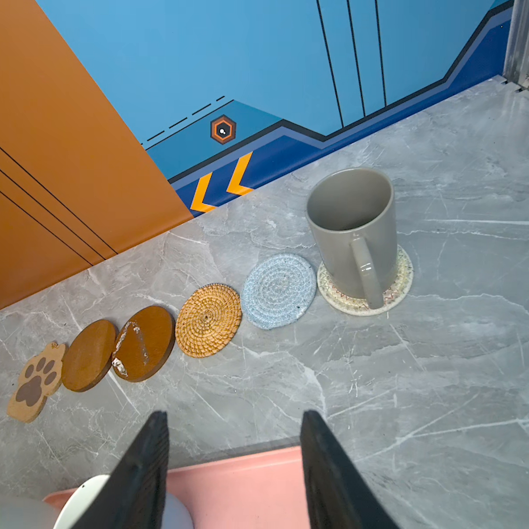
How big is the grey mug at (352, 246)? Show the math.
Physical size ≈ 13.0 cm
Edge pixels: (348, 168), (355, 297)
Apparent size = √((355 − 348)² + (297 − 168)²) = 129 px
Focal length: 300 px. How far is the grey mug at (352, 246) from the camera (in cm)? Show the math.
Distance from the camera = focal length × physical size / apparent size = 300 × 13.0 / 129 = 30.2 cm
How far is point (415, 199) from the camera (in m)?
0.390
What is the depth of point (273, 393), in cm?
32.9
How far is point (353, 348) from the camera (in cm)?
31.9
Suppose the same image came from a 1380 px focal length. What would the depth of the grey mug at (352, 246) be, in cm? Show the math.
Distance from the camera = focal length × physical size / apparent size = 1380 × 13.0 / 129 = 139.1 cm
